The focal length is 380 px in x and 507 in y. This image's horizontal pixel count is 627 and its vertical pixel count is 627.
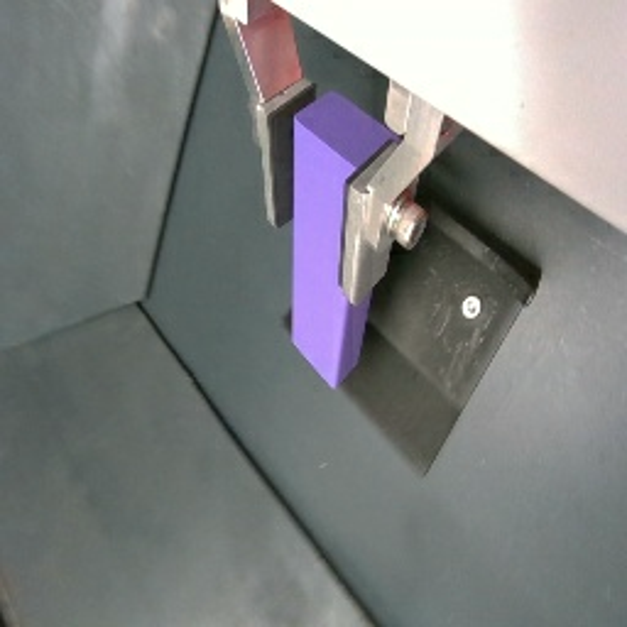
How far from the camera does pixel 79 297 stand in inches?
15.69

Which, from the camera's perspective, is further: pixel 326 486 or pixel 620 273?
pixel 326 486

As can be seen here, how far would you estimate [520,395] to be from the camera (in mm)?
225

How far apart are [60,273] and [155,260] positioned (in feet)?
0.311

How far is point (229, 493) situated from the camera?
0.335 m

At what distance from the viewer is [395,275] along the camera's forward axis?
252 millimetres

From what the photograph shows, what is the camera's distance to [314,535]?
32.2cm

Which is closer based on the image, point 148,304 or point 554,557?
point 554,557

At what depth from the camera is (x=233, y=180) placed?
0.328 metres

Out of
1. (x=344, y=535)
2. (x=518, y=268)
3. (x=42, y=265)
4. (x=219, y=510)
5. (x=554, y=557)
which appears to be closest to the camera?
(x=518, y=268)

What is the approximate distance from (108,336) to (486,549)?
37.7cm

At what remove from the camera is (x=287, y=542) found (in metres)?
0.314

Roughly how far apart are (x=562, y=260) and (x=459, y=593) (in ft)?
0.582

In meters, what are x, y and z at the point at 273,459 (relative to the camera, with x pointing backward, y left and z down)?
(-0.339, 0.030, 0.097)

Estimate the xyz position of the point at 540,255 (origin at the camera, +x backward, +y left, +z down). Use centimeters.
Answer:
(-21.3, -13.1, -2.4)

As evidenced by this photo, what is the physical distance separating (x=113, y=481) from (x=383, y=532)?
244 mm

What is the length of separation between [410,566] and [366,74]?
0.263 meters

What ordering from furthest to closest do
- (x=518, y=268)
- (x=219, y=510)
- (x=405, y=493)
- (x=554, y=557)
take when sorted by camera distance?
(x=219, y=510) → (x=405, y=493) → (x=554, y=557) → (x=518, y=268)

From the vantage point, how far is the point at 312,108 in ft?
0.434

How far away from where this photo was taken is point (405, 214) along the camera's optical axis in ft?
0.363

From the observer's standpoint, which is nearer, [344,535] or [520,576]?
[520,576]

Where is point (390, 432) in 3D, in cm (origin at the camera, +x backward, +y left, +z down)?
(-23.5, -5.2, 5.5)

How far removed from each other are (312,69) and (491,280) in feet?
0.545
